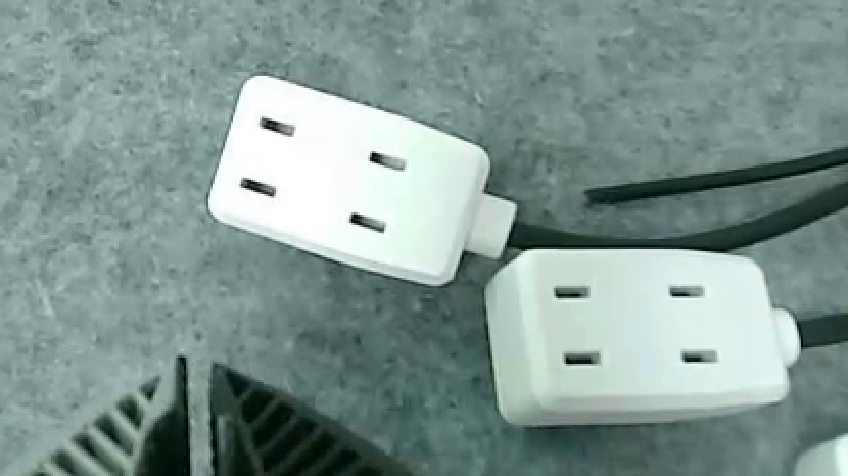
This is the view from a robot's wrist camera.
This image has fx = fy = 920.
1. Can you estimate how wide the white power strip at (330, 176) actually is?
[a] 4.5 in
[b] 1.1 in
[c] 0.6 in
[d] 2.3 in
[b]
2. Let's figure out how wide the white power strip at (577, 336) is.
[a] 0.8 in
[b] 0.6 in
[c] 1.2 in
[c]
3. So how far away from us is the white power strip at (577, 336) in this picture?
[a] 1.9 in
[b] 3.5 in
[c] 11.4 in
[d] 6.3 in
[d]
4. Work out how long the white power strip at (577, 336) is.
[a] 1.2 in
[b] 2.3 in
[b]
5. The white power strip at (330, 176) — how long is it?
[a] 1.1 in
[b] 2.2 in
[b]
